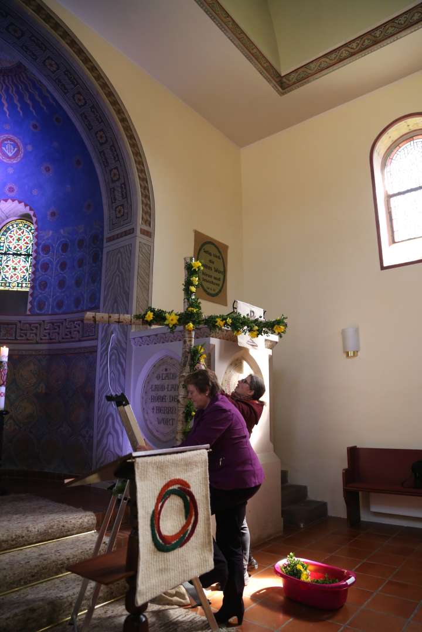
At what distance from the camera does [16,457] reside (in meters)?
6.40

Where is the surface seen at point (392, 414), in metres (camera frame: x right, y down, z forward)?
(2.43, 1.31, 5.94)

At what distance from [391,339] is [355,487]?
6.64 ft

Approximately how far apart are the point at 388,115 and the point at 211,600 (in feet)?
22.2

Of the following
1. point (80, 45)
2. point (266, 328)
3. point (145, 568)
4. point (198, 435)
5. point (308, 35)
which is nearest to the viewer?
point (145, 568)

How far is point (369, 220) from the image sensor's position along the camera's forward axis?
262 inches

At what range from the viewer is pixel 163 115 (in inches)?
272

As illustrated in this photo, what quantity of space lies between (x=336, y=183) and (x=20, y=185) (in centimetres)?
510

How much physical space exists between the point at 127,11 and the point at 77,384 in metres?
5.00

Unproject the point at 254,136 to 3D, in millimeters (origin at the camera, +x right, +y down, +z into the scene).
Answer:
(809, -3327, 8242)

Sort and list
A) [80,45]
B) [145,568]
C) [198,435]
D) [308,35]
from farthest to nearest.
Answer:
[308,35] > [80,45] > [198,435] > [145,568]

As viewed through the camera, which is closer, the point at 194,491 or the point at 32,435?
the point at 194,491

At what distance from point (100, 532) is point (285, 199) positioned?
6.36 meters

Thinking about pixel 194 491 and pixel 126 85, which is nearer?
pixel 194 491

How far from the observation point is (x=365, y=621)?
3006mm

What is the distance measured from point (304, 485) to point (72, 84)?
644cm

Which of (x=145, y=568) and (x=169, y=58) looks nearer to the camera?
(x=145, y=568)

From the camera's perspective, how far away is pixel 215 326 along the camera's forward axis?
437cm

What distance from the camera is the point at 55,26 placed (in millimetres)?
5438

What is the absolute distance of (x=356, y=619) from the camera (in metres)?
3.04

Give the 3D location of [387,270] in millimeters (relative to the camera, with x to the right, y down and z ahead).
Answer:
(2501, -653, 6320)

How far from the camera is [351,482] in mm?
5723

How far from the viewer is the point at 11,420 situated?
6477mm
